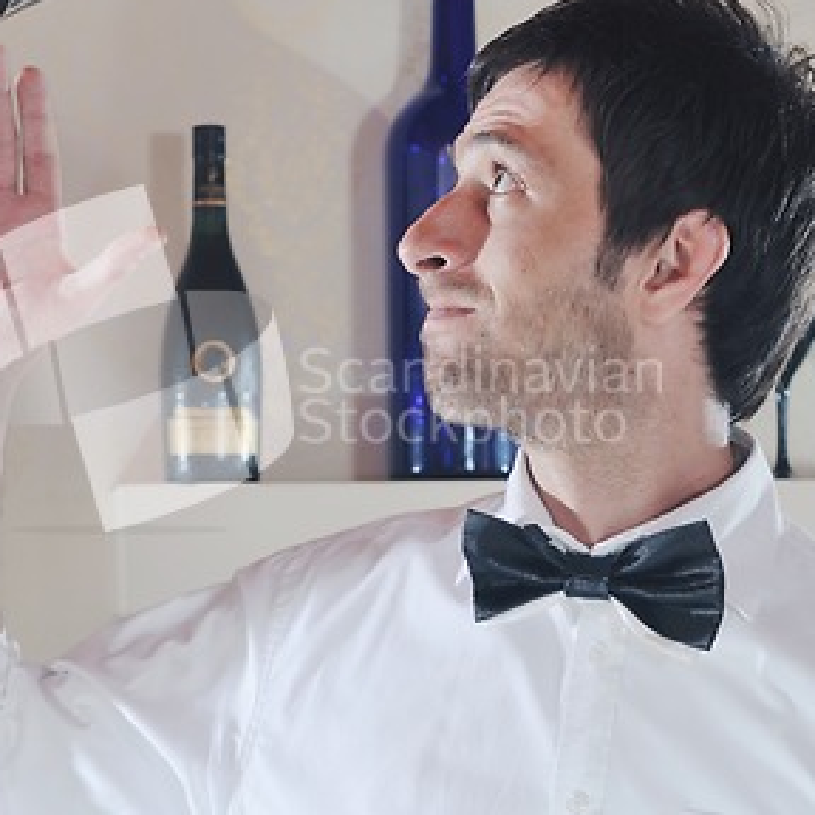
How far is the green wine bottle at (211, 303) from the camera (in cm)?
208.0
